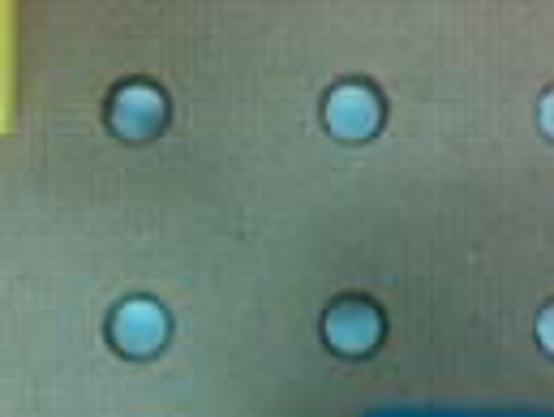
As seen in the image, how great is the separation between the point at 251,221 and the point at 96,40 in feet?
0.09

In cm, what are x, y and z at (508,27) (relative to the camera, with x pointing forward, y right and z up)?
(15.8, 2.7, 2.1)

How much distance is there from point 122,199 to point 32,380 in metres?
0.02

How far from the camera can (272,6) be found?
156 millimetres

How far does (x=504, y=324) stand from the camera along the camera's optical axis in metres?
0.16

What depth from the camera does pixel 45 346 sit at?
0.498ft

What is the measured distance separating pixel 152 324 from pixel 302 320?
0.02m

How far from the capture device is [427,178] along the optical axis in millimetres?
156

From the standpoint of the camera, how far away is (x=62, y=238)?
15.2 cm

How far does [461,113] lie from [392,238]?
17mm

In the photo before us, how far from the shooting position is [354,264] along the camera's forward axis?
6.11 inches

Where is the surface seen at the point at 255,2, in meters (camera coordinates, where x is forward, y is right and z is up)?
(0.156, -0.003, 0.024)

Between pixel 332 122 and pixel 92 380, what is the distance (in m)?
0.04

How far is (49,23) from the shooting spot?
0.15 meters

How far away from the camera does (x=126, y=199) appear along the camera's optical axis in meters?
0.15

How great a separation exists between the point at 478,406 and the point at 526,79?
3.9 centimetres

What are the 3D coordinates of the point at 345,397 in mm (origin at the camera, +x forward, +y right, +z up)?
(154, 8, -22)

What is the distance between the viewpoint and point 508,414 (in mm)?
148
